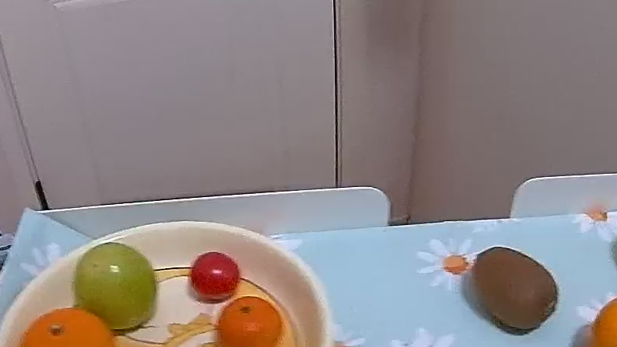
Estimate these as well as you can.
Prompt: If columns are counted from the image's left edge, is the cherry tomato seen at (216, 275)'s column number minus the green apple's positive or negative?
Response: Positive.

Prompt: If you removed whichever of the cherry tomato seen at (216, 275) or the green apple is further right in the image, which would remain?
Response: The green apple.

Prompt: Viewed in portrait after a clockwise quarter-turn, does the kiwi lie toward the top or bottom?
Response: Bottom.

